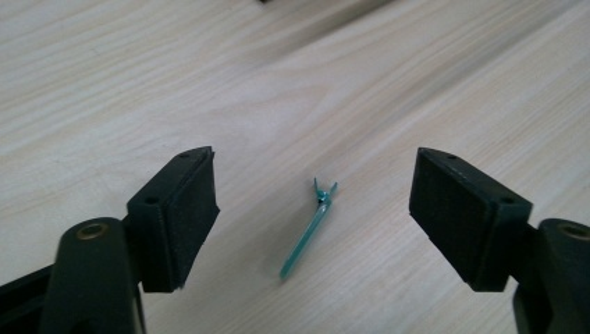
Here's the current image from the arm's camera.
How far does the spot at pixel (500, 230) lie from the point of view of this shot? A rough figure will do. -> In this image, the depth of the spot at pixel (500, 230) is roughly 0.07 meters.
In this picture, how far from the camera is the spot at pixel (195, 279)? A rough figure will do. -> The image puts the spot at pixel (195, 279) at a depth of 0.15 meters.
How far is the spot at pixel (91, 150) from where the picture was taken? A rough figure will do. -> The spot at pixel (91, 150) sits 0.16 meters from the camera.
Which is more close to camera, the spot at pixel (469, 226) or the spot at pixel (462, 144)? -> Of the two, the spot at pixel (469, 226) and the spot at pixel (462, 144), the one nearest the camera is the spot at pixel (469, 226).
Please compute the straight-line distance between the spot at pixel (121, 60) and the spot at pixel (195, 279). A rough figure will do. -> The segment joining the spot at pixel (121, 60) and the spot at pixel (195, 279) has a length of 0.13 meters.
